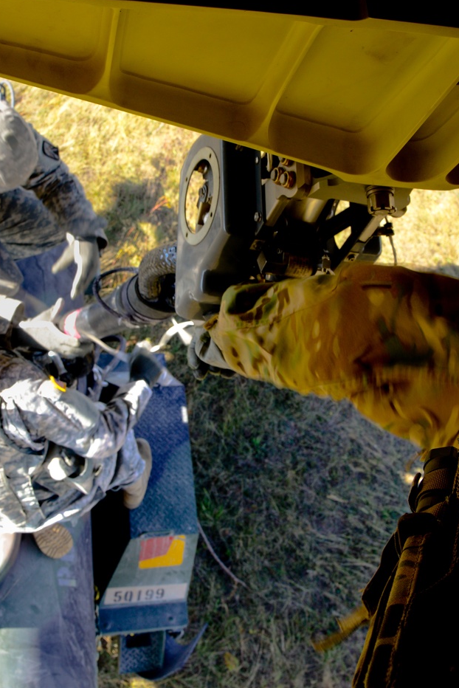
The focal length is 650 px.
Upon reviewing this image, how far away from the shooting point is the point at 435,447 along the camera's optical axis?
132 centimetres

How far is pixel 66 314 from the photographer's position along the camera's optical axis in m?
3.33

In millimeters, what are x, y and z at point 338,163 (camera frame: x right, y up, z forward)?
(240, 398, 1412)

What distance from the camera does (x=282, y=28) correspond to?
1142 mm

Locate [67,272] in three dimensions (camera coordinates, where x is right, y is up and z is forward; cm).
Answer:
(-92, 41, 374)

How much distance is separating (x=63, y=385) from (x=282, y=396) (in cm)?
176

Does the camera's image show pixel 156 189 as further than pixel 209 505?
Yes

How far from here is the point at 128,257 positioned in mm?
4578

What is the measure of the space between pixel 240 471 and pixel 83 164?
100 inches

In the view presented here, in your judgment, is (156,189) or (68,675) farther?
(156,189)

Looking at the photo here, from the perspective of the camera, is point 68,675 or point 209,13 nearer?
point 209,13

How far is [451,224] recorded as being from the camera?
16.0 feet

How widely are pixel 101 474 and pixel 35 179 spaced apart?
1582 mm

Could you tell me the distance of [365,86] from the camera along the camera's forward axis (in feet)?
4.23

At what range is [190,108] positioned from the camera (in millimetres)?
1349

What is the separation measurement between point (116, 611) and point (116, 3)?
2.92 meters

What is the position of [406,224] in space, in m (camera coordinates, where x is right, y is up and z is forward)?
(1.34, 0.90, 4.86)

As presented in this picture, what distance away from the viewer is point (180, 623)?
10.6 ft

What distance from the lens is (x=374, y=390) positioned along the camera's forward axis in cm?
130

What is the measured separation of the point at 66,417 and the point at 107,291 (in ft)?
5.47

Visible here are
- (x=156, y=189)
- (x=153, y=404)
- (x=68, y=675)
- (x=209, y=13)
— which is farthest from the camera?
(x=156, y=189)

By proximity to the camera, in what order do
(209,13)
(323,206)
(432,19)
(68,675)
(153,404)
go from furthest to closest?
1. (153,404)
2. (68,675)
3. (323,206)
4. (209,13)
5. (432,19)

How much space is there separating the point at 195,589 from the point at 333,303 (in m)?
2.84
